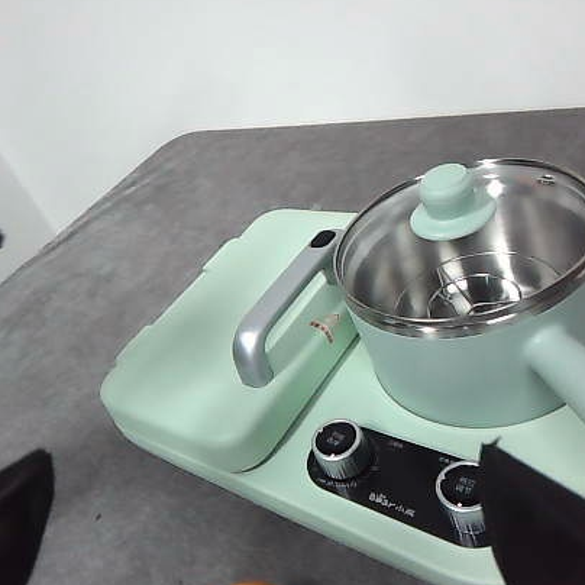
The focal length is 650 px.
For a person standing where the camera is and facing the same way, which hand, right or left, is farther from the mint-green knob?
left
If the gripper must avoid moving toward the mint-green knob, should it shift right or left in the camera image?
left
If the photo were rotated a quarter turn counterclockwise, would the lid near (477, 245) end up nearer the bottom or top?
top
